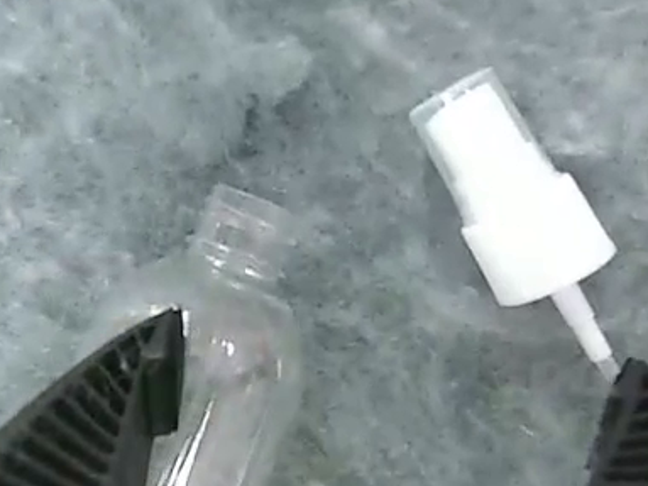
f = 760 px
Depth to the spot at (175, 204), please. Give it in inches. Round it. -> 6 inches.
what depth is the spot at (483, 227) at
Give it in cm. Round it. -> 15 centimeters.
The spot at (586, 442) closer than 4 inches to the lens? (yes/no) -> No.
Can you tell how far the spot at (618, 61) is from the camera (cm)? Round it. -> 15 centimeters.
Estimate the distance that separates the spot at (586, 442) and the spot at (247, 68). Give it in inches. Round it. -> 4 inches.
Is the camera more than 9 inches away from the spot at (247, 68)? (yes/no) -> No.
